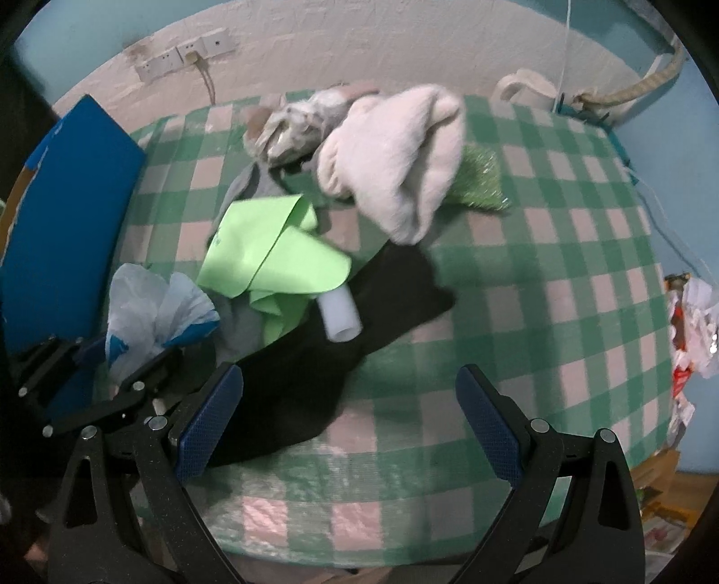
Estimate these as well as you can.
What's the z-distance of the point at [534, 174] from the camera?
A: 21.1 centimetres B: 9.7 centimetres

A

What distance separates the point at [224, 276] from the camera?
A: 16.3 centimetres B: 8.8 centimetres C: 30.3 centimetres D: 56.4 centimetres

A

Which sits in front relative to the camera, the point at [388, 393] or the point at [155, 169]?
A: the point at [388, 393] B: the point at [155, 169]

A

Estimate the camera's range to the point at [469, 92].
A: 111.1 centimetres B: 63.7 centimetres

B

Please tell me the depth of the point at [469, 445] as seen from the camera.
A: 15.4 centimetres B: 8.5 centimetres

A

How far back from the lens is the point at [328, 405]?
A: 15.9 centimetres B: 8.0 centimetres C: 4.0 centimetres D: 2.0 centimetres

A

